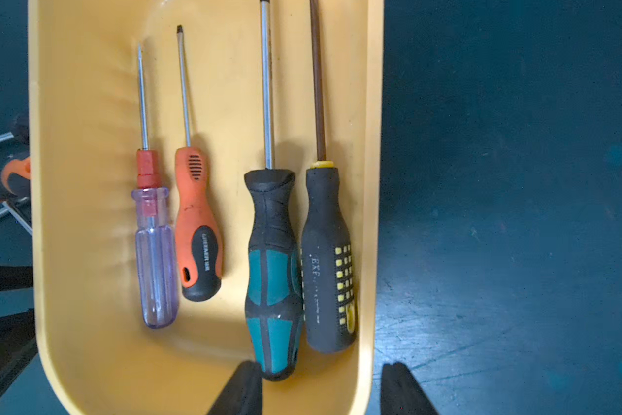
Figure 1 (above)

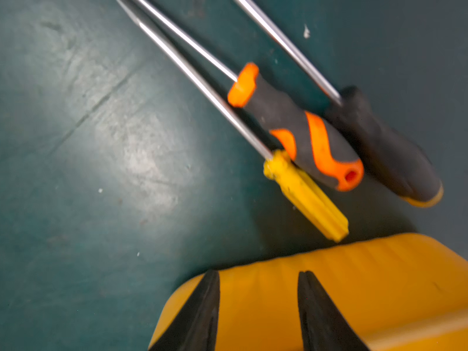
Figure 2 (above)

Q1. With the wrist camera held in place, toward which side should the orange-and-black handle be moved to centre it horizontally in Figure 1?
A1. Right.

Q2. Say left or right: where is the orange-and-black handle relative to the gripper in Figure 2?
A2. Right.

